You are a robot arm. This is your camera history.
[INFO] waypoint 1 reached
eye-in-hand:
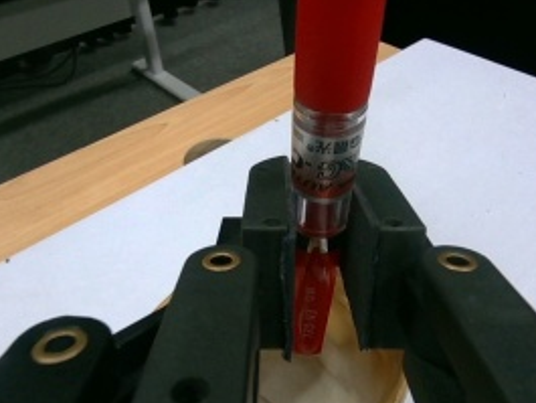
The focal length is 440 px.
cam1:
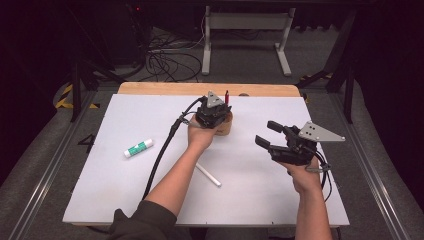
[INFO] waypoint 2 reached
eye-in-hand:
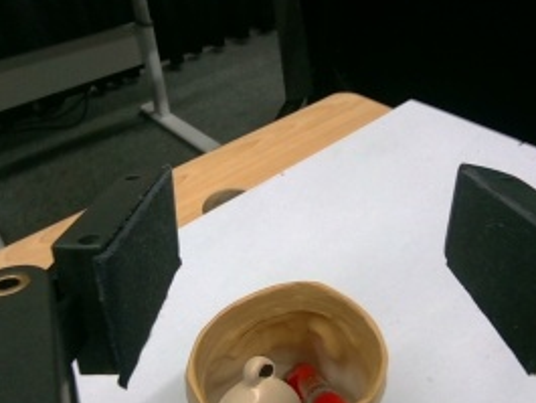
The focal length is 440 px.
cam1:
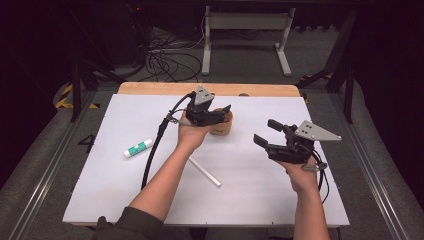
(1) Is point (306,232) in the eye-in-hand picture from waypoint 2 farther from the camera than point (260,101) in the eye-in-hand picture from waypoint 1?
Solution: nope
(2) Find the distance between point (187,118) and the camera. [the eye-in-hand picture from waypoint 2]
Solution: 186.9 centimetres
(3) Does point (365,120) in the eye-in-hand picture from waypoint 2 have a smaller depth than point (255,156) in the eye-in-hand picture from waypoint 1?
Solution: nope
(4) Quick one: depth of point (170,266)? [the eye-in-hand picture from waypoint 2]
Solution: 11.2 centimetres
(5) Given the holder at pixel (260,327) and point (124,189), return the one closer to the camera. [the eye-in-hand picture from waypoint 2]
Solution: point (124,189)
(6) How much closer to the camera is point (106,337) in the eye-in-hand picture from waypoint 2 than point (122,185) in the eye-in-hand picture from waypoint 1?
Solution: 23.7 centimetres
